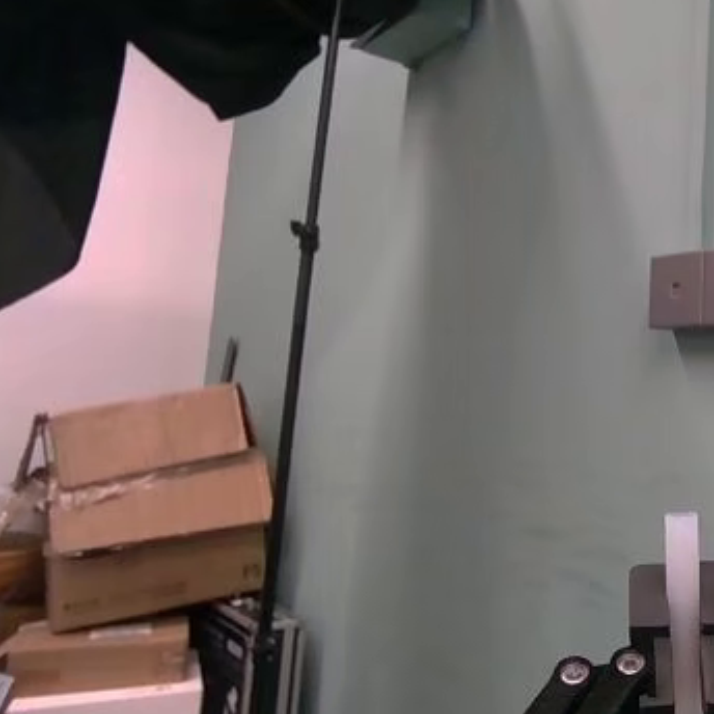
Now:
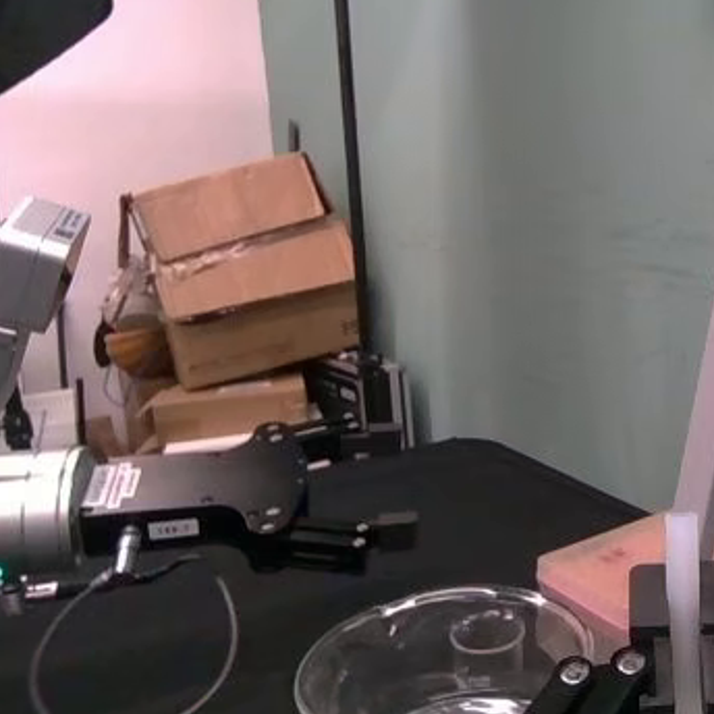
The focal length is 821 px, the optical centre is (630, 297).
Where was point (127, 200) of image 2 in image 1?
[42, 419]
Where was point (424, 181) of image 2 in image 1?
[355, 432]
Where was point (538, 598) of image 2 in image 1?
out of view
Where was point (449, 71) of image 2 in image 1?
[397, 334]
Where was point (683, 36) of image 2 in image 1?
[623, 361]
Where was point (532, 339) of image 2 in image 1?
[442, 620]
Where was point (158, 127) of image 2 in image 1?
[92, 330]
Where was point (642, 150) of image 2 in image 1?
[574, 457]
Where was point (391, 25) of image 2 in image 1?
[348, 278]
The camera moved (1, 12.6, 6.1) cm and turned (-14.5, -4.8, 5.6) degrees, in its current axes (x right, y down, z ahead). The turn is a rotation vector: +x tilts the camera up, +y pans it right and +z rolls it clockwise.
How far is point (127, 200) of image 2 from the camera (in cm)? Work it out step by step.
Match in image 1: (42, 419)
Lens distortion: too large to triangulate
Estimated depth ≈ 168.3 cm
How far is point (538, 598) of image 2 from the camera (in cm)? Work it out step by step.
Match in image 1: out of view, so can't triangulate
Estimated depth ≈ 30.7 cm
